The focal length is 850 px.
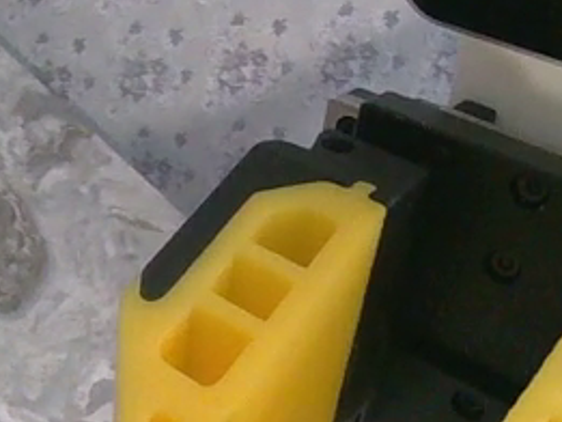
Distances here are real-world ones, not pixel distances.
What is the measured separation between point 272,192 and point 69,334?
0.393m

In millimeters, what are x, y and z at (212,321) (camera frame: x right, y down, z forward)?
(-10, 16, 120)

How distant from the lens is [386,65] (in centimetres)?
67.1

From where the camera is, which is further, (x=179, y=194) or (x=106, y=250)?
(x=179, y=194)

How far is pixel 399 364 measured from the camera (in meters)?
0.165

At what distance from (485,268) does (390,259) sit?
0.060ft

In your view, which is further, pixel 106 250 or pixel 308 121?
pixel 308 121

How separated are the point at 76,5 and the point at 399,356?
610 millimetres

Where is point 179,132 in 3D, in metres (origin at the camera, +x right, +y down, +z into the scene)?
(-0.087, -0.066, 0.729)

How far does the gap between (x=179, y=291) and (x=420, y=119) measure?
5.3 centimetres

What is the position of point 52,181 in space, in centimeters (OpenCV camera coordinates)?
(-16.0, -2.0, 58.9)

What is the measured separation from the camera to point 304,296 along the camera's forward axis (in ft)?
0.400

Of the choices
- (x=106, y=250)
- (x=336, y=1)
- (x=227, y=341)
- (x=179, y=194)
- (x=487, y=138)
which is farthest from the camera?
(x=179, y=194)

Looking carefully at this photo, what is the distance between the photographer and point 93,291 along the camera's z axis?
1.771 ft

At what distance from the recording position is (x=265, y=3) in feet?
2.216

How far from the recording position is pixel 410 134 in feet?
0.483

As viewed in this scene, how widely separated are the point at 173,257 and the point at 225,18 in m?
0.583

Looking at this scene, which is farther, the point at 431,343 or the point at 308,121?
the point at 308,121

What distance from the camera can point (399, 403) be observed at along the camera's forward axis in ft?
0.550

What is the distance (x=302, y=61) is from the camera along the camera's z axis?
2.248 ft

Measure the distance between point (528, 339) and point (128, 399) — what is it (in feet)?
0.246

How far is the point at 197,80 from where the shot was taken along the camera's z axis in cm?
70.9

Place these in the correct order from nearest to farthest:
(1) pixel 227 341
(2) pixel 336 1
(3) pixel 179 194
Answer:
1. (1) pixel 227 341
2. (2) pixel 336 1
3. (3) pixel 179 194
